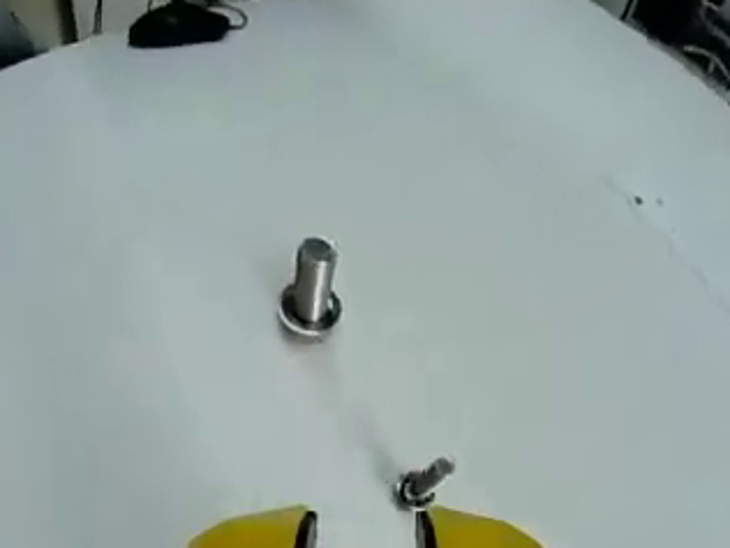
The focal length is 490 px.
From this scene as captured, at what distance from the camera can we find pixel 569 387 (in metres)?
0.294

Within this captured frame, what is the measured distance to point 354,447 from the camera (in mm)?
249

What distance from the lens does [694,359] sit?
0.329 m

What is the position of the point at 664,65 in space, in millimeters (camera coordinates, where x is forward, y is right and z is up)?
(768, 590, 415)

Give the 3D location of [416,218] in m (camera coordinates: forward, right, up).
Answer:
(0.361, 0.039, 0.041)

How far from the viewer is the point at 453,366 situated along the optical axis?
289mm

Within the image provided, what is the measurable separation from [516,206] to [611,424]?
0.192 meters

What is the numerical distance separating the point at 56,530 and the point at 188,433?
3.65 inches

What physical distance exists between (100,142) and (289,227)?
0.623ft

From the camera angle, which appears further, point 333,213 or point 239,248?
point 333,213

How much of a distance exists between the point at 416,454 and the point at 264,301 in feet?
0.420

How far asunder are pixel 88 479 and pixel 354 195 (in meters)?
0.264

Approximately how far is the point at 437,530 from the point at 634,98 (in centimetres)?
71.6

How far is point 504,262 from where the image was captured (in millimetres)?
350

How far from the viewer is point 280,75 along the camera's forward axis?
0.453 m

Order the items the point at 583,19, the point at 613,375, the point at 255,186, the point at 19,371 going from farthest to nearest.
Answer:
the point at 583,19
the point at 255,186
the point at 613,375
the point at 19,371

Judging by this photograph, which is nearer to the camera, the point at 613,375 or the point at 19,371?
the point at 19,371

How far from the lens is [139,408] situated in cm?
23.8

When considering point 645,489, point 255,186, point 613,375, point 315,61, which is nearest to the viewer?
point 645,489

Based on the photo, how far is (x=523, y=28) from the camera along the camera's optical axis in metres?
0.671

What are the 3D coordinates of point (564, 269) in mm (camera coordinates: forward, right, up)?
(359, 156, 5)

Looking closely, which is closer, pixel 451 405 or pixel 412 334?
pixel 451 405

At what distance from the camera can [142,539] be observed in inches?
7.71
